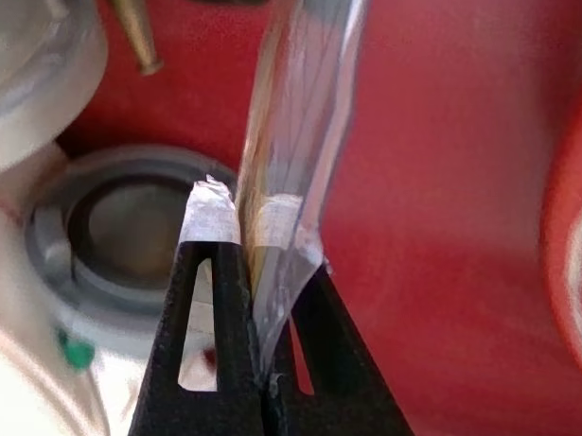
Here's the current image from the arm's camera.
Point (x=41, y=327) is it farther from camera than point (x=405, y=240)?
No.
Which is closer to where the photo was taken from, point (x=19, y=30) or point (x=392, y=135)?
Point (x=19, y=30).
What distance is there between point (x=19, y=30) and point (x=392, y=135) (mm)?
155 mm.
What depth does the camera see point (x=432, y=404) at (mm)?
420 mm.
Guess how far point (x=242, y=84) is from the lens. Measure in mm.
262 mm.
